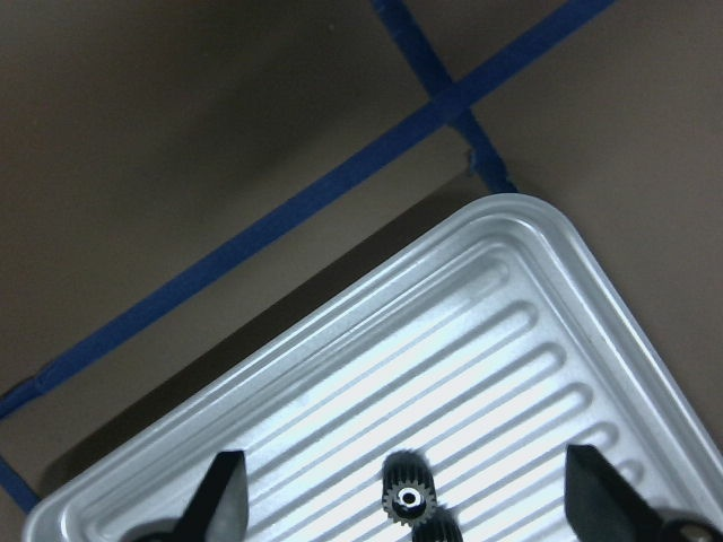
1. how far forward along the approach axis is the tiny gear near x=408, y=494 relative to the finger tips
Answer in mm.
50 mm or so.
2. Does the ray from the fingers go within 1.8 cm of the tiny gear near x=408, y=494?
nope
